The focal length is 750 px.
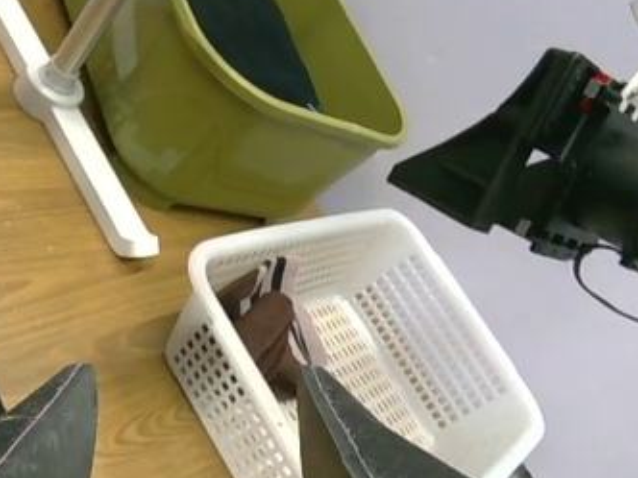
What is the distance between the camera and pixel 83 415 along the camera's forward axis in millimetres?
131

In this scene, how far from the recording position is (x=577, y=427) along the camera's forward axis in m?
0.82

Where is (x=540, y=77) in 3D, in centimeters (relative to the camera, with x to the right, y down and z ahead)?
(11.0, -8.0, 39.9)

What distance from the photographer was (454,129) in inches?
33.65

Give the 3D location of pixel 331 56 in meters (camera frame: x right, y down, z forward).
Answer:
(0.012, -0.197, 0.840)

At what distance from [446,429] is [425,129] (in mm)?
330

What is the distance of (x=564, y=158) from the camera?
1.330ft

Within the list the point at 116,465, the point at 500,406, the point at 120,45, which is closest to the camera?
the point at 116,465

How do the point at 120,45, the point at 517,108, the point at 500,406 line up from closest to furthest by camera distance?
the point at 517,108 → the point at 120,45 → the point at 500,406

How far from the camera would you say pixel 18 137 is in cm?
62.5

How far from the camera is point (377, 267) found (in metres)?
0.80

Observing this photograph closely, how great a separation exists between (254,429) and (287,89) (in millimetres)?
397

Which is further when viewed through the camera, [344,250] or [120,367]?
[344,250]

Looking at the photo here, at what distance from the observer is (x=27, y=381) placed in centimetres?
49.0

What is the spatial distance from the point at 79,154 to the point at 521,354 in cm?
51.1

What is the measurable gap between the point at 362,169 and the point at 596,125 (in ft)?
1.70

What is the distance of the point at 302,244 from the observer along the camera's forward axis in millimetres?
660

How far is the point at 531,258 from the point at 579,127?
441 millimetres

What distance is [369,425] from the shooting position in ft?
0.36

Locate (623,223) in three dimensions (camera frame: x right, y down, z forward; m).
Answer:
(0.153, -0.007, 0.401)

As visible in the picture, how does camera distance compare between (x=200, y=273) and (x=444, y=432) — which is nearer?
(x=200, y=273)

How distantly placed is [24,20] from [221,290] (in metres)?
0.33

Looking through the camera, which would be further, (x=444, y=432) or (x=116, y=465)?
(x=444, y=432)
